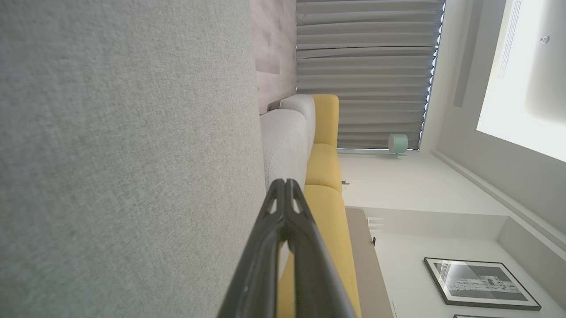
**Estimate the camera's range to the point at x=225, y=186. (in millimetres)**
The point at x=225, y=186 sits about 246 millimetres away.

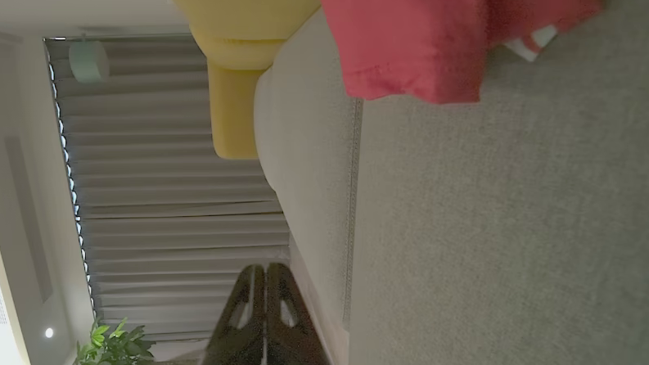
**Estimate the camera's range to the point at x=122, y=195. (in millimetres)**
The point at x=122, y=195 sits about 3487 millimetres away.

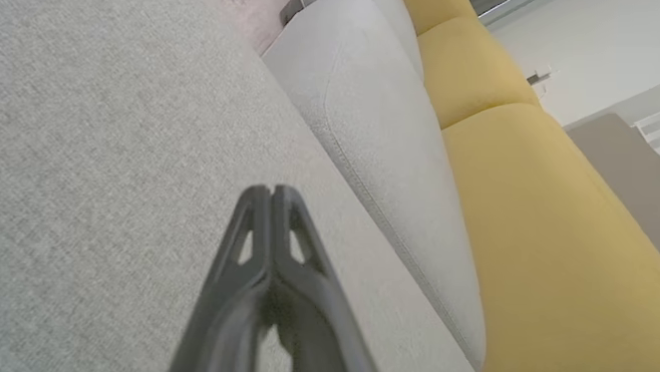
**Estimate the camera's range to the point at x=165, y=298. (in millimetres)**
The point at x=165, y=298 sits about 184 millimetres away.

